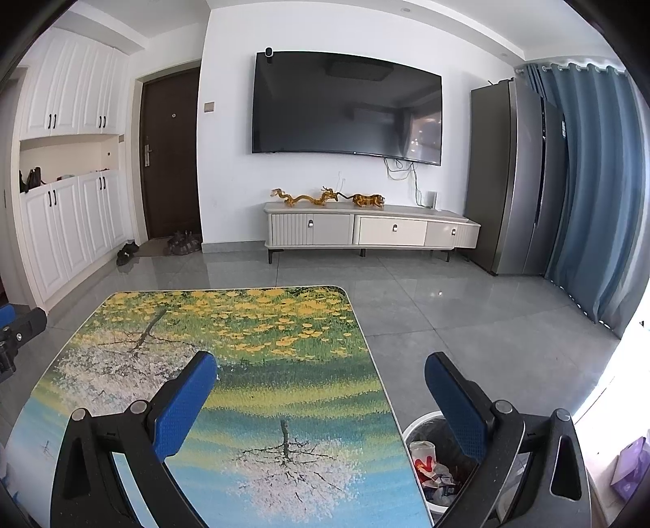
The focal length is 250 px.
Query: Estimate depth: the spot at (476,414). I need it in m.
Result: roughly 0.06 meters
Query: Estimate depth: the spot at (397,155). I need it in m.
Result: roughly 1.80 meters
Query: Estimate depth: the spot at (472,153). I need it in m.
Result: roughly 1.82 meters
